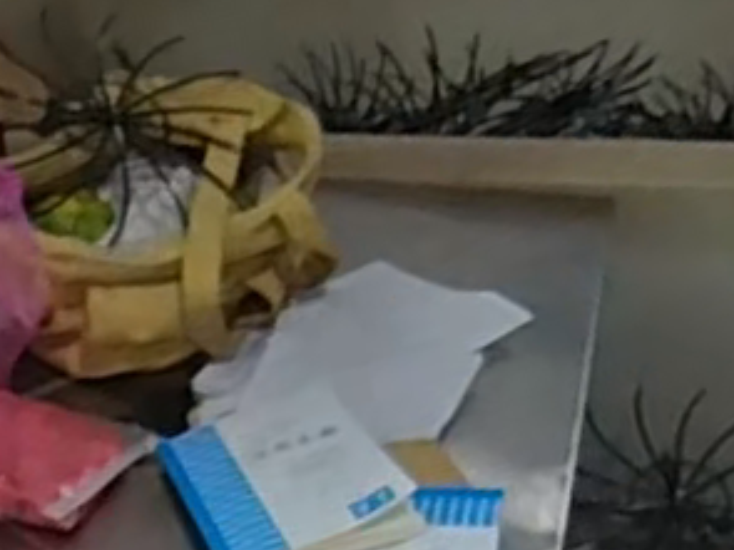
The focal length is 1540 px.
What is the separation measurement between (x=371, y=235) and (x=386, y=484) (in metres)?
0.488

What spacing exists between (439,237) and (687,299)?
8.89 inches

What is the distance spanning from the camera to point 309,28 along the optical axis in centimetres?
197.3

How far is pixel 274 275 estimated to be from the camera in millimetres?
1135

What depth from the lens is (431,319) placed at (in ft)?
3.615

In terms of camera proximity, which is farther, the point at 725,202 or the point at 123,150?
the point at 725,202

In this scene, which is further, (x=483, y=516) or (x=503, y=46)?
(x=503, y=46)

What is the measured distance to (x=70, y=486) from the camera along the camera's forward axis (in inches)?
37.66

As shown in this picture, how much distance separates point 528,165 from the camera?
4.636ft

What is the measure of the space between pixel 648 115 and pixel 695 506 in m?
0.661

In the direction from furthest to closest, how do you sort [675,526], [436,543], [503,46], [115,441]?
[503,46]
[675,526]
[115,441]
[436,543]

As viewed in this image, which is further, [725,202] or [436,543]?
[725,202]

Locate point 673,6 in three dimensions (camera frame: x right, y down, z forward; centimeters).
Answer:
(37.0, -32.5, 188.7)

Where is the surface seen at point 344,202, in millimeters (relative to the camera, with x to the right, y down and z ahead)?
(-21, -66, 1416)

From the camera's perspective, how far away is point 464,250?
1376 millimetres

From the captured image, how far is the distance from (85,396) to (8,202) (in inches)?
6.15

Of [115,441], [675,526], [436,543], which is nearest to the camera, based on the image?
[436,543]

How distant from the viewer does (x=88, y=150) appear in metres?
1.133

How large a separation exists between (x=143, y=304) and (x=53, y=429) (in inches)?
4.46

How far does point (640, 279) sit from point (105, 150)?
1.632 feet

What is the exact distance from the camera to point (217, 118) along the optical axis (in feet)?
3.896

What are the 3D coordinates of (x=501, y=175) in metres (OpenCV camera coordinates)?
(0.121, -0.090, 1.400)

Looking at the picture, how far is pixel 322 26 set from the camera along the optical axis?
6.468 feet
